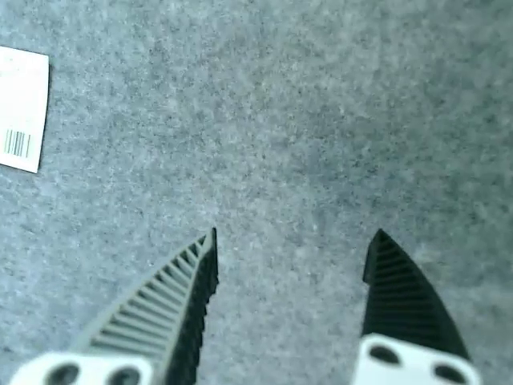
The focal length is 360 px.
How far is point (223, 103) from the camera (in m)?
0.17
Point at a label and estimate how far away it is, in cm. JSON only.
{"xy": [20, 108], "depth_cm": 19.8}
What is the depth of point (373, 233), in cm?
16.7
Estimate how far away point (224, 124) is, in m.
0.18
